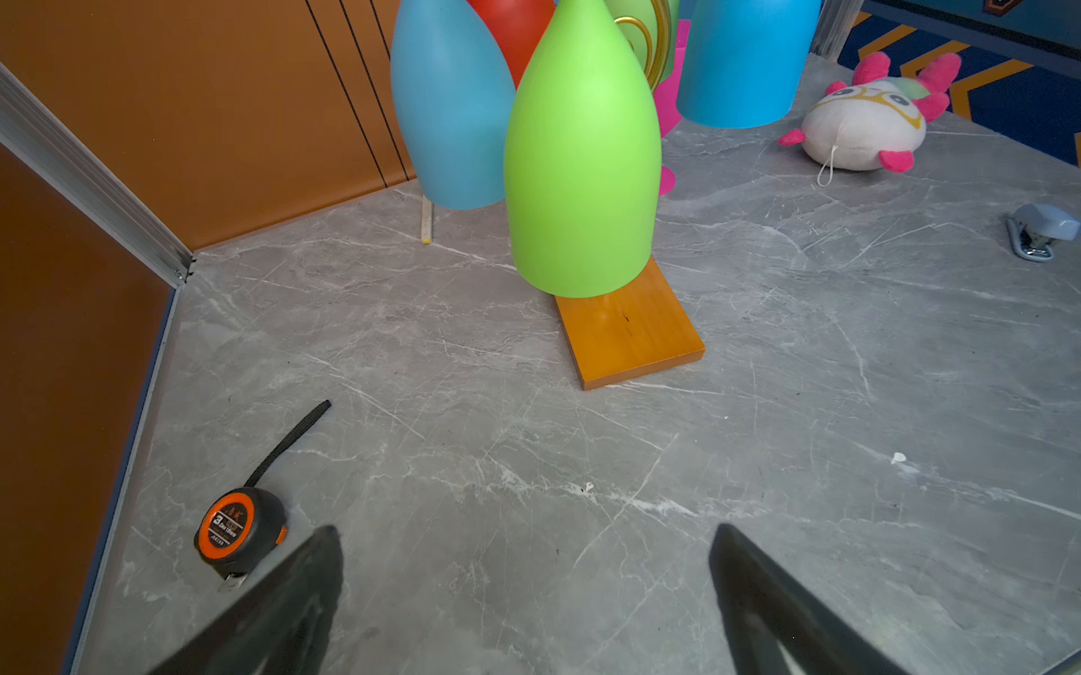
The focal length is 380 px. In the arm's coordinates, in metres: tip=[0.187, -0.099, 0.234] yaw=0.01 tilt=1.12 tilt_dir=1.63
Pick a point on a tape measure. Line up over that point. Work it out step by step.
Tape measure: at (234, 529)
Where the gripper would land: (557, 609)
Gap right in the picture ≈ -0.250 m
Gap up in the picture ≈ 0.050 m
Picture right, in the arm's axes = (cos(yaw), sin(yaw)) = (cos(0.01), sin(0.01)) = (1.000, 0.010)
Picture up, in the arm's axes = (-sin(yaw), cos(yaw)) = (-0.010, 1.000)
Move = gap right × picture right + gap up × picture up = -0.250 × (1.000, 0.010) + 0.050 × (-0.010, 1.000) = (-0.251, 0.048) m
Goal = tip + move = (0.187, -0.099) + (-0.251, 0.048) = (-0.064, -0.051) m
Length of the move = √((-0.251)² + 0.048²) = 0.256 m
Lined up to begin with (within 0.02 m)? 0.256 ≥ 0.02, so no
